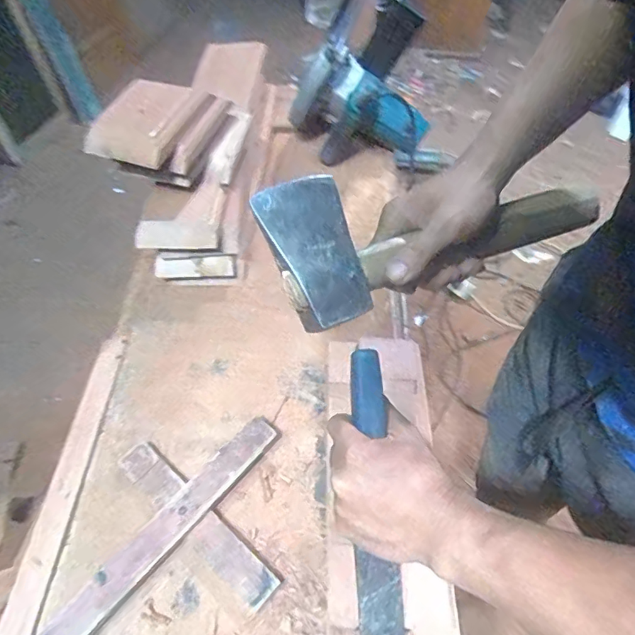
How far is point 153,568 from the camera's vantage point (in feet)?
1.568

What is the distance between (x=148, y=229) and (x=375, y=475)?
45.0cm

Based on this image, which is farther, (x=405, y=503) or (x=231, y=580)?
(x=231, y=580)

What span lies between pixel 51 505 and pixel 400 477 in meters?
0.408

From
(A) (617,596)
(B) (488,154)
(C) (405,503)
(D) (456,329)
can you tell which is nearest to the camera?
(A) (617,596)

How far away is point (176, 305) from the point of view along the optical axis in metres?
0.702

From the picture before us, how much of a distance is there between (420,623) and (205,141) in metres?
0.593

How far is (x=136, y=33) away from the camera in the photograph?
76.2 centimetres

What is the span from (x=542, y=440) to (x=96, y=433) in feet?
1.668

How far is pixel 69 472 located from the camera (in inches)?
21.87

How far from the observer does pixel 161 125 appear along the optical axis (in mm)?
600

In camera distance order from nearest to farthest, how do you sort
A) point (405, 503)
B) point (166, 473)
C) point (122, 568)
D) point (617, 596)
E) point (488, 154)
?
point (617, 596) < point (405, 503) < point (488, 154) < point (122, 568) < point (166, 473)

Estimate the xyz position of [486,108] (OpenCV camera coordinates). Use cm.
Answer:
(90.4, -112.0, 263.1)

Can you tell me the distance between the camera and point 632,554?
0.871 ft

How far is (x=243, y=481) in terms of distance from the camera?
53.9cm

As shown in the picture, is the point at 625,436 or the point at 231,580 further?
the point at 231,580

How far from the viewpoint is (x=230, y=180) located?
2.234 feet

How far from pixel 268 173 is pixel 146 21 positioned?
0.977 feet

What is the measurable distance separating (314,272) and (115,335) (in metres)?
0.433

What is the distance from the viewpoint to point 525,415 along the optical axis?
55.8 centimetres

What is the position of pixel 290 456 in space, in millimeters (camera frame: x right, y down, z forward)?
(-31, 157, 556)

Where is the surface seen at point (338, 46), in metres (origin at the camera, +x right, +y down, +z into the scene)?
(0.031, -0.399, 0.723)

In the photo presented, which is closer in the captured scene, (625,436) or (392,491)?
(392,491)
